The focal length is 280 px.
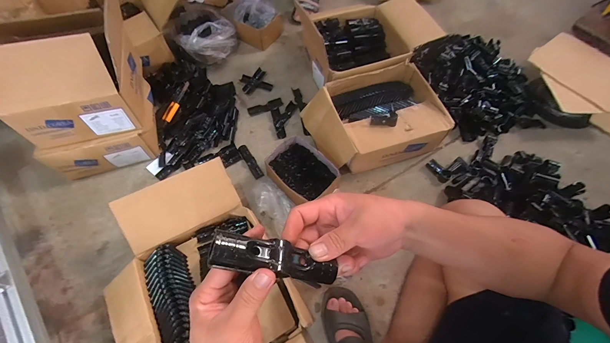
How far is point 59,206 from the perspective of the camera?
0.83 meters

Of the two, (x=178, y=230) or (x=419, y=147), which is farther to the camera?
(x=419, y=147)

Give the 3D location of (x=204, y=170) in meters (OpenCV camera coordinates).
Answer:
(-0.247, -0.003, 0.685)

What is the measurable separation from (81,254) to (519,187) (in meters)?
1.22

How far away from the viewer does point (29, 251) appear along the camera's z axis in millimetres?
760

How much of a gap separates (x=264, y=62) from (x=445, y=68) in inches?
26.98

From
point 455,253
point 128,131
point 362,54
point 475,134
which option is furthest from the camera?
point 362,54

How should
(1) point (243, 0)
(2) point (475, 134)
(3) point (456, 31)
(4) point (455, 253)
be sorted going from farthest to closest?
(3) point (456, 31) > (1) point (243, 0) > (2) point (475, 134) > (4) point (455, 253)

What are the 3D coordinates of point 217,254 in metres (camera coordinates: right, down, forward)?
(-0.077, 0.073, 0.246)

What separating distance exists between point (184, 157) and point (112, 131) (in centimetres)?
20.2

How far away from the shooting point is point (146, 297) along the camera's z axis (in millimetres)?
609

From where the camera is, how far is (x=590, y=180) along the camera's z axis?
0.95 metres

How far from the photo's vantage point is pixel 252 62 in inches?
44.59

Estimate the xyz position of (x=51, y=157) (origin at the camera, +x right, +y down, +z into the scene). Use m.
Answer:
(-0.697, -0.039, 0.767)

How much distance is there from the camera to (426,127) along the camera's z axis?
0.82 m

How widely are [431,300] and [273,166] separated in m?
0.53

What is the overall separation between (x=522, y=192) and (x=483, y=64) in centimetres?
51.8

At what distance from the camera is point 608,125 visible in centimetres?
101.8

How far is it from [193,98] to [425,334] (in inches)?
36.38

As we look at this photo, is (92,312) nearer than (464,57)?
Yes

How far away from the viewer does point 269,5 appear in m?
1.15

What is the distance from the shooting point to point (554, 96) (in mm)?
1002

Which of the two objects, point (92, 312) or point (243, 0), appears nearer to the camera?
point (92, 312)
